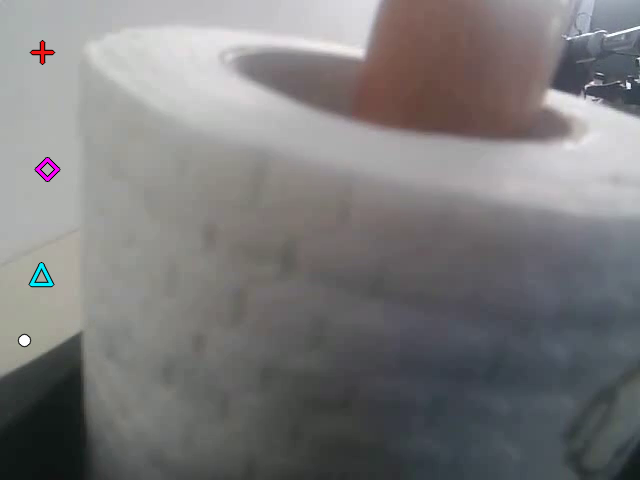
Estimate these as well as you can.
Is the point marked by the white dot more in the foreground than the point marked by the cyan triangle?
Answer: Yes
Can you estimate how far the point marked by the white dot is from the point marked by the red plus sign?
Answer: They're about 24.3 centimeters apart.
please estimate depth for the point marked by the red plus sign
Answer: Around 42.8 centimeters.
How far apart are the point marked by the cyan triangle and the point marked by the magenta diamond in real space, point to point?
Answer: Best guess: 10.0 centimeters.
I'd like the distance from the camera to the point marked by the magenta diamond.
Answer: It's about 47.7 centimeters away.
